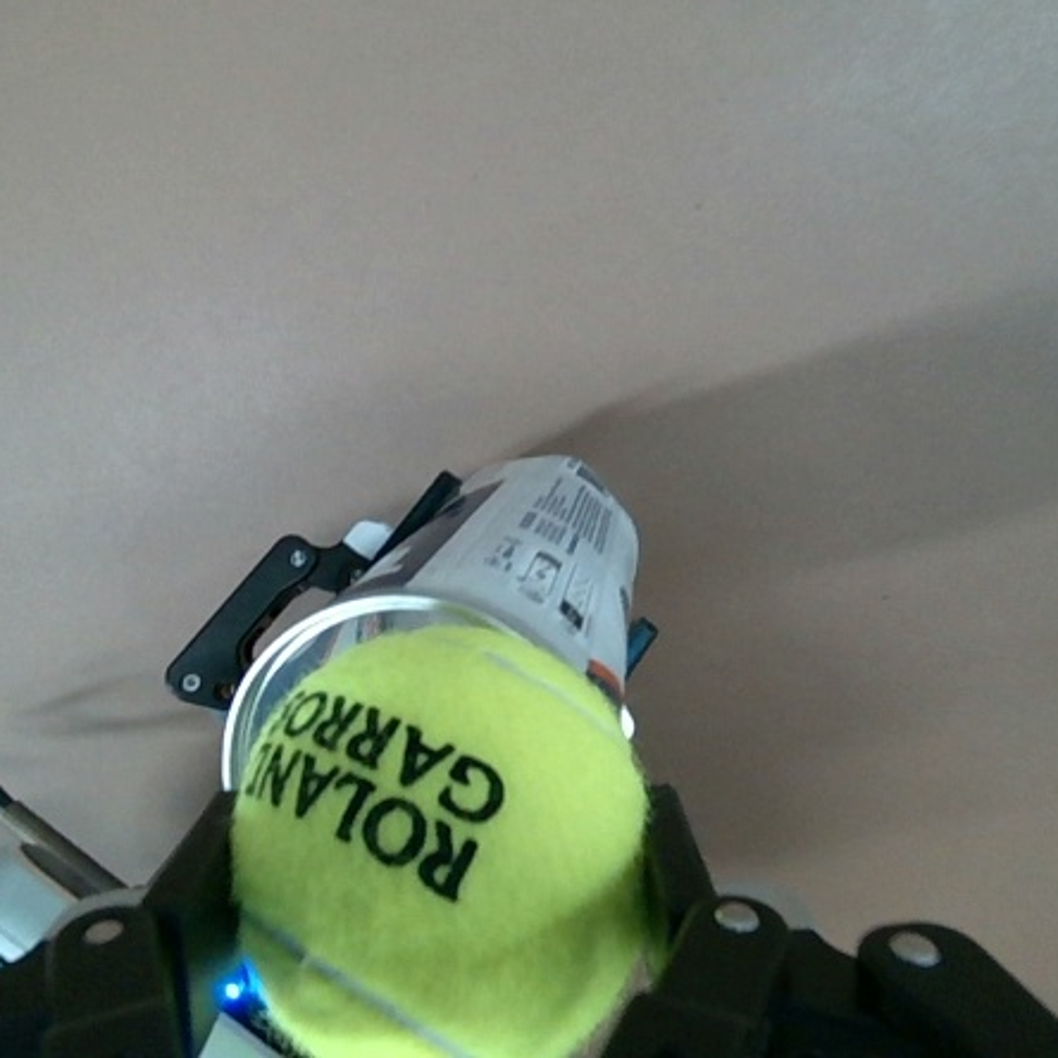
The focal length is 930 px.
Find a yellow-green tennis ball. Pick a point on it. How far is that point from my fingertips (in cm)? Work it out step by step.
Where the fingertips would meet: pixel (444, 825), depth ≈ 16.4 cm
Yellow-green tennis ball: pixel (444, 801), depth ≈ 12.4 cm
Forward = object depth - fingertip depth = 12.4 - 16.4 = -4.0 cm
Right of the fingertips ≈ 0.3 cm
Down from the fingertips ≈ -1.8 cm
Total distance = √(forward² + right² + down²) = √((-4.0)² + 0.3² + (-1.8)²) = 4.4 cm
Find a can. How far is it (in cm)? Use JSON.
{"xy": [530, 556], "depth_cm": 23.0}
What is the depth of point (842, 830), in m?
0.390
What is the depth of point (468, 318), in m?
0.366
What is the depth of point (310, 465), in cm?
39.9
